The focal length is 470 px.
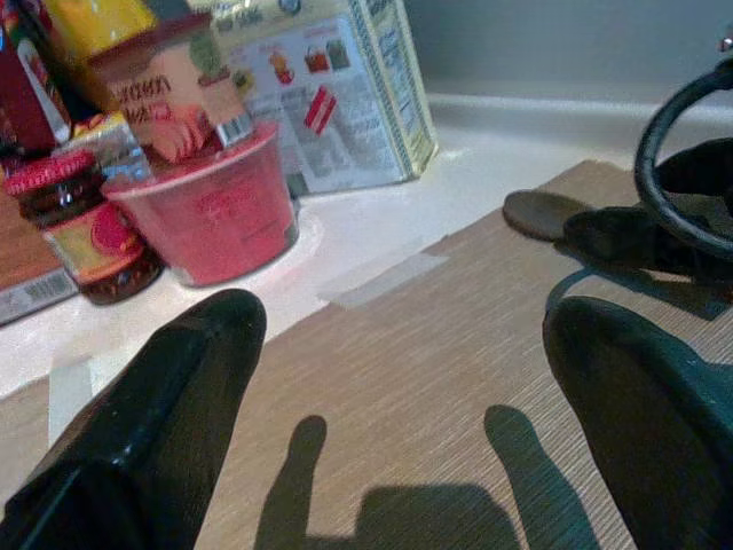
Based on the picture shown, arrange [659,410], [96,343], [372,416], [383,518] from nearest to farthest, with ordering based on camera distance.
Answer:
[659,410] < [383,518] < [372,416] < [96,343]

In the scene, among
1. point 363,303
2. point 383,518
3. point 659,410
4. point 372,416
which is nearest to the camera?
point 659,410

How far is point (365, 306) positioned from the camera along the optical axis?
0.26 meters

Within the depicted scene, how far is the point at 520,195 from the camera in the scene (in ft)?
1.04

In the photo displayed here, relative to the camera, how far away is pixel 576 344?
0.289ft

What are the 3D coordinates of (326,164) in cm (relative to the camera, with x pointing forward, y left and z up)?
(40.9, 4.1, 9.3)

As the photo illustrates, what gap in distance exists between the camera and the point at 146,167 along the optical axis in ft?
1.08

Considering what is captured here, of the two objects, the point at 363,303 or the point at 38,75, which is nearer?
the point at 363,303

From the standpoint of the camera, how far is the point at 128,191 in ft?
0.95

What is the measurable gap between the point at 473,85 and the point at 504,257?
23.9 cm

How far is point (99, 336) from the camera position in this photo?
32.1cm

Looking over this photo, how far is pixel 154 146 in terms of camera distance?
0.32 metres

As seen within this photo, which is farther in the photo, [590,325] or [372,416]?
[372,416]

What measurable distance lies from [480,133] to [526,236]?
7.75 inches

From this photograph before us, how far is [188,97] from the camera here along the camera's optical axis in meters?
0.28

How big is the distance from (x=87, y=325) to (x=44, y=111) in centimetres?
16.3

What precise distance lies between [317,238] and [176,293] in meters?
0.11

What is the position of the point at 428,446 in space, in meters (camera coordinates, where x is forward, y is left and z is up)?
(0.175, -0.021, -0.067)

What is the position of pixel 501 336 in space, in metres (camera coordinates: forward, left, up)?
(0.213, -0.059, -0.031)

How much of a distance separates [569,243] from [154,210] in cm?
25.4

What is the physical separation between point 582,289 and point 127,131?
0.35 m

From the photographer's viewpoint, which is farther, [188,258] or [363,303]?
[188,258]

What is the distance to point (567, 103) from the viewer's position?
351mm
